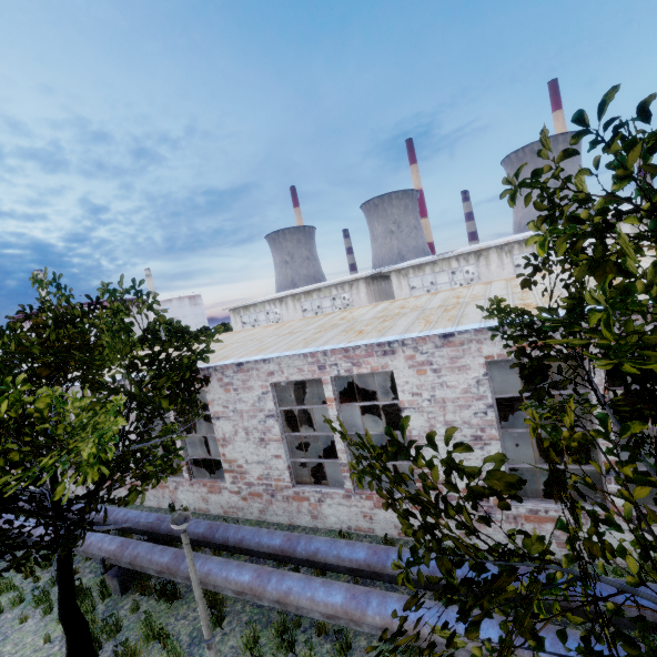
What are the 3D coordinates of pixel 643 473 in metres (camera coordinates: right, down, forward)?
(6.57, 3.04, 7.40)

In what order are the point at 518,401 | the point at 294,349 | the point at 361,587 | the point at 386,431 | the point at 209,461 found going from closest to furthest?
the point at 386,431, the point at 361,587, the point at 294,349, the point at 209,461, the point at 518,401

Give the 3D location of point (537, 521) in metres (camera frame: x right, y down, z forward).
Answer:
(4.37, 4.03, 7.42)

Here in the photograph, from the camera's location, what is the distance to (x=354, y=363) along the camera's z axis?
8810 mm

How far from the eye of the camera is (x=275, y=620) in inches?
289

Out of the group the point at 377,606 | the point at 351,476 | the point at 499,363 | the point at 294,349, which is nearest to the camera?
the point at 351,476

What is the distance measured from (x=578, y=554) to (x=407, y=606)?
1.11 meters

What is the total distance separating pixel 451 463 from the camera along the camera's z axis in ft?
7.69

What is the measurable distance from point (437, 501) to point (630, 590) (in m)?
1.29

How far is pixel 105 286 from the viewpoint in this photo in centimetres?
505

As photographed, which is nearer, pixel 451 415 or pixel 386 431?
pixel 386 431

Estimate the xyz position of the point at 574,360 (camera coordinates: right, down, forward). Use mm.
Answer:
(3318, 435, 4772)

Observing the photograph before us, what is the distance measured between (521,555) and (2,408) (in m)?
5.59

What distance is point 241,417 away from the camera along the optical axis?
1082 centimetres

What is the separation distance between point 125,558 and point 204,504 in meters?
3.63

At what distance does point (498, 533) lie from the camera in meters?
7.83

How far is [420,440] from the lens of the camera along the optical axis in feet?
27.3

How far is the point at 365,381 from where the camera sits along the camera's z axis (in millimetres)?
18734

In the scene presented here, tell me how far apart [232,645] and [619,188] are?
935cm

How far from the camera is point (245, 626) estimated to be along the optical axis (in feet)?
22.2

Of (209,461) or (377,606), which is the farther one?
(209,461)

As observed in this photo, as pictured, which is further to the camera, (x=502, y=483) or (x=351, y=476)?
(x=351, y=476)

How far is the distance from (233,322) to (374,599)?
119 feet
